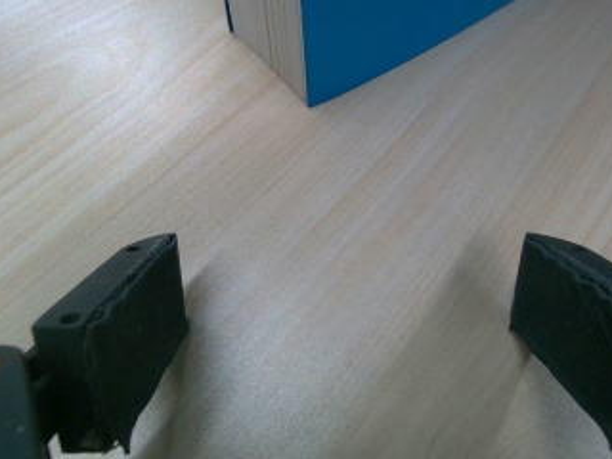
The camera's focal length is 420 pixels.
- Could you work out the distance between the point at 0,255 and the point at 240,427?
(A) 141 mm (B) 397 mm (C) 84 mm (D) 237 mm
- C
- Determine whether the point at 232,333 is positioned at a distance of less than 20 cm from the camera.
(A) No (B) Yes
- B
